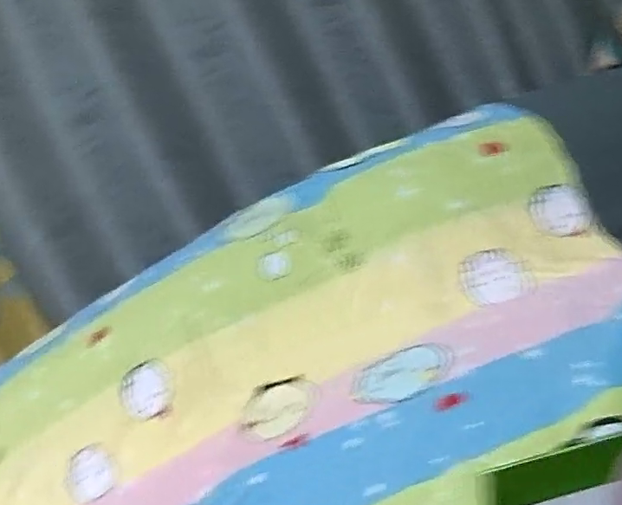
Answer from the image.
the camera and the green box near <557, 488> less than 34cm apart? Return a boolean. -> True
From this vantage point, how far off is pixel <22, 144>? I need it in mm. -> 980mm
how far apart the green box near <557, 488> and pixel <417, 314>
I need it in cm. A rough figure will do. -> 37cm
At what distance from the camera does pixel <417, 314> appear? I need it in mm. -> 611mm
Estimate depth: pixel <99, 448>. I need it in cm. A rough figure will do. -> 63cm
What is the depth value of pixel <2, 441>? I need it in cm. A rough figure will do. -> 65cm
